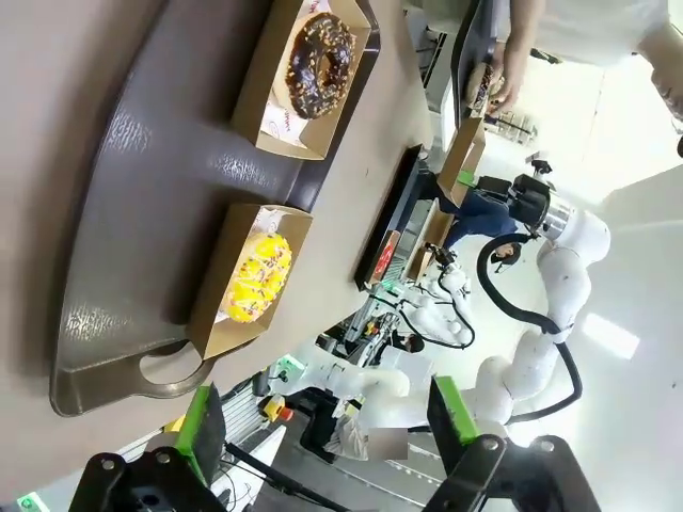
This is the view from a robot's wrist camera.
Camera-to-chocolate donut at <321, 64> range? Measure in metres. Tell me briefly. Roughly 0.290m.
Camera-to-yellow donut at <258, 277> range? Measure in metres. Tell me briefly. Roughly 0.363m.
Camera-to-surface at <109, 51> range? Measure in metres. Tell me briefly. Roughly 0.155m.
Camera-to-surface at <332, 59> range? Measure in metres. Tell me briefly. Roughly 0.297m.
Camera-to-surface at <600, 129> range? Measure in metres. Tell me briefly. Roughly 4.074m.
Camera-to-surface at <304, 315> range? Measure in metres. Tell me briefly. Roughly 0.695m.
